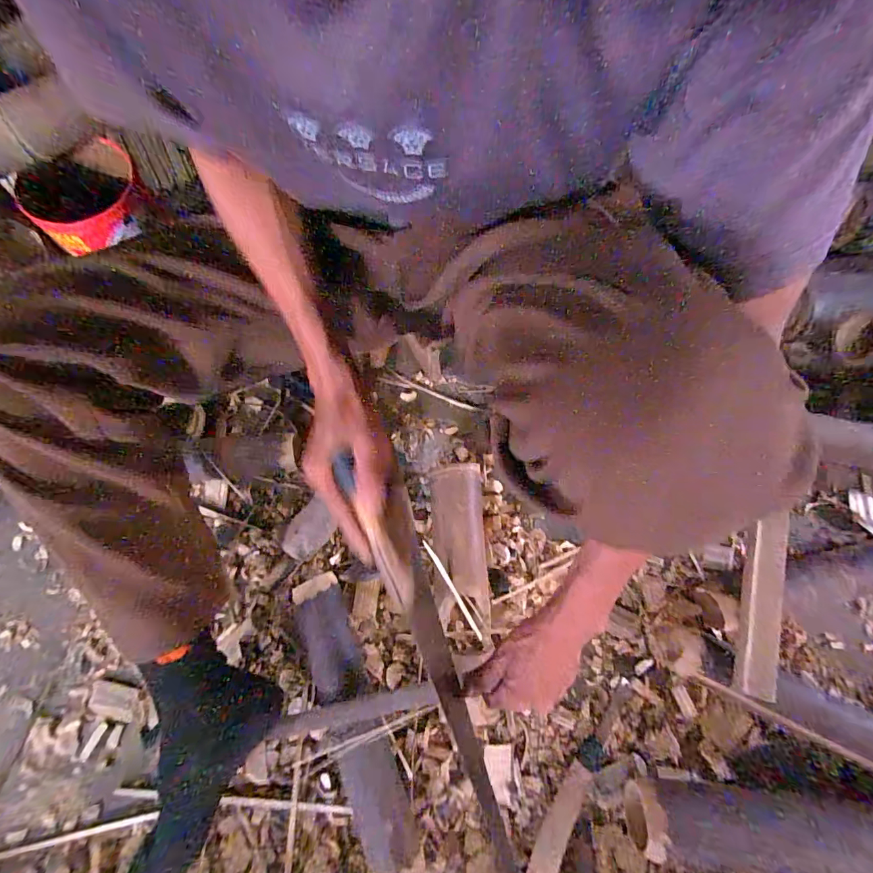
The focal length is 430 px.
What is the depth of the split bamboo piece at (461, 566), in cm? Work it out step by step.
Edge pixels: (471, 463), (485, 650)
Physical size ≈ 24.5 cm
Size in pixels = √((485 - 471)² + (650 - 463)²) = 188 px
Depth = focal length × physical size / size in pixels = 430 × 24.5 / 188 = 56.0 cm
